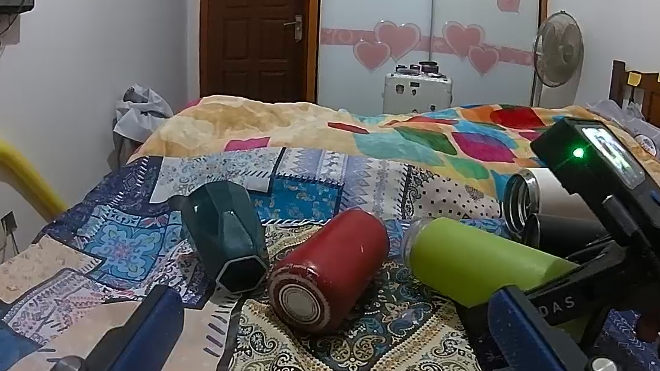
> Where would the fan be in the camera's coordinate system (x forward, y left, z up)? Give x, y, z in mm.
1587, -1162, 701
